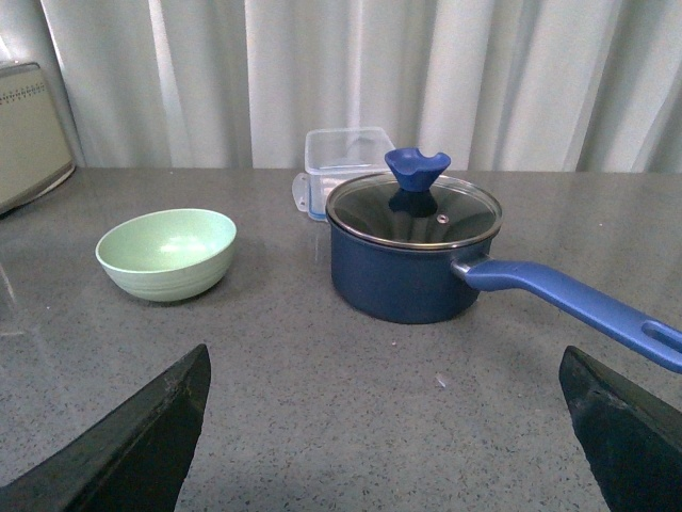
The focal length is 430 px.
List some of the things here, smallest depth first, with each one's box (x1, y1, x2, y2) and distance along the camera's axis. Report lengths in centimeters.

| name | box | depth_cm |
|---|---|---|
| blue saucepan with lid | [326, 148, 682, 373] | 39.3 |
| light green bowl | [95, 209, 237, 302] | 48.9 |
| beige appliance | [0, 63, 75, 214] | 65.5 |
| clear plastic container | [292, 127, 394, 221] | 77.3 |

